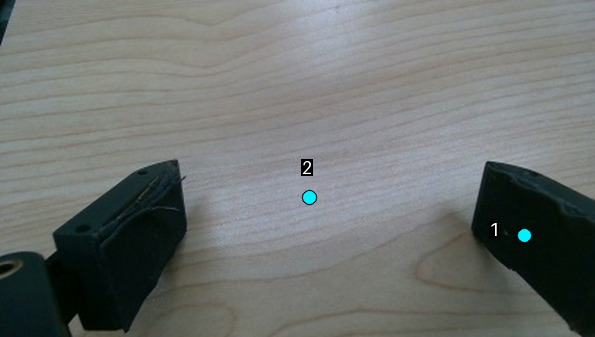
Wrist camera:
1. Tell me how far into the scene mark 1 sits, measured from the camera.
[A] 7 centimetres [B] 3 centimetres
A
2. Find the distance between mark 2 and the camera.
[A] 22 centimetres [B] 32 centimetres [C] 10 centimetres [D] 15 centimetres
C
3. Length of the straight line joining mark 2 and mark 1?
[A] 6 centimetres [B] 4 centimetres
A
